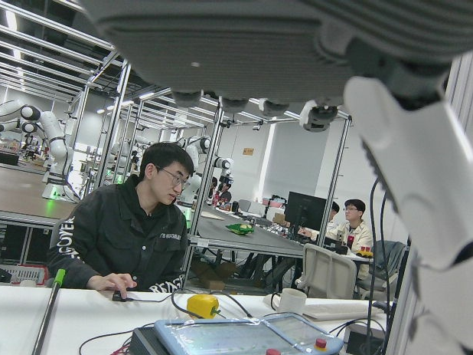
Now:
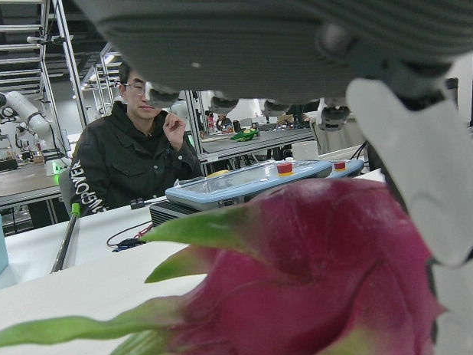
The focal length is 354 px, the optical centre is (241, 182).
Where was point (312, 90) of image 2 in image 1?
on the gripper
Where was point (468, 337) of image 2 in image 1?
out of view
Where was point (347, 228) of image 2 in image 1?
out of view
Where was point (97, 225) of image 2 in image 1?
[75, 311]
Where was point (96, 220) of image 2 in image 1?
[76, 303]
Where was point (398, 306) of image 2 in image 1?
out of view
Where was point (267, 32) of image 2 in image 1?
on the gripper
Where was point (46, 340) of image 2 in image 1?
out of view
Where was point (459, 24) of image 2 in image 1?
on the gripper
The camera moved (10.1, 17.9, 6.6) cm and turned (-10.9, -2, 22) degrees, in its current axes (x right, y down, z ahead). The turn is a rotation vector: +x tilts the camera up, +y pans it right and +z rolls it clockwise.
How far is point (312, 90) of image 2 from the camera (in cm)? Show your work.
In image 1: it moves with the camera, so can't triangulate
Estimated depth ≈ 10.0 cm
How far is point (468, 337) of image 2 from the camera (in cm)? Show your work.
In image 1: out of view, so can't triangulate
Estimated depth ≈ 8.3 cm
